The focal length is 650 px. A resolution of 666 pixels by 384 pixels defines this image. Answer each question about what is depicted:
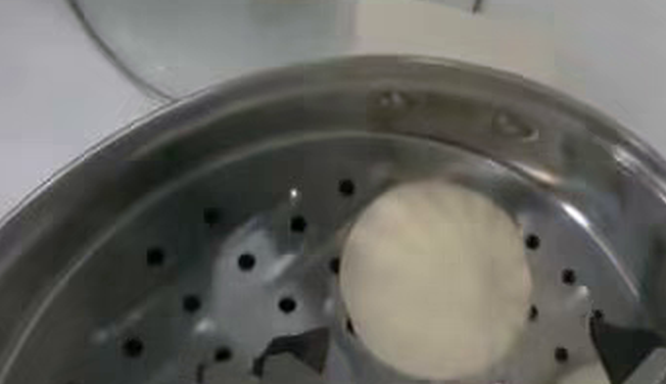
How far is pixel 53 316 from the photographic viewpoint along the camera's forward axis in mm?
243

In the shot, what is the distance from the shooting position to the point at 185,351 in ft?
0.827

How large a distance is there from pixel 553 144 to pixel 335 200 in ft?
0.297

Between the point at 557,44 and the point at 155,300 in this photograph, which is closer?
the point at 155,300

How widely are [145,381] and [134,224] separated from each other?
0.187 feet

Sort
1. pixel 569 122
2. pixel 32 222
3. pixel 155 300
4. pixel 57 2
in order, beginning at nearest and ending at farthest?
pixel 32 222, pixel 569 122, pixel 155 300, pixel 57 2

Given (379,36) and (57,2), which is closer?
(379,36)

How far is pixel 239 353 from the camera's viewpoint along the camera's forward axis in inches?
10.01

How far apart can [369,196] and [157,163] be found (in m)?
0.088

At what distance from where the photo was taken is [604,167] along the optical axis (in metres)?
0.240

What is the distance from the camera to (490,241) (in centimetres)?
24.7

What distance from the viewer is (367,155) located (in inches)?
10.76

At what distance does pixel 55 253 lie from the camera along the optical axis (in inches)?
8.50

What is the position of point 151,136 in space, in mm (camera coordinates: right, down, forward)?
(-51, -16, 198)

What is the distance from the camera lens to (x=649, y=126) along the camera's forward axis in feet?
1.483

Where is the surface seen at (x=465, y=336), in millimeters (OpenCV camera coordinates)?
(50, 54, 241)

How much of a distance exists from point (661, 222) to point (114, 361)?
0.211 metres

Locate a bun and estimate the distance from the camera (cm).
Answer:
(429, 285), 24.2 cm
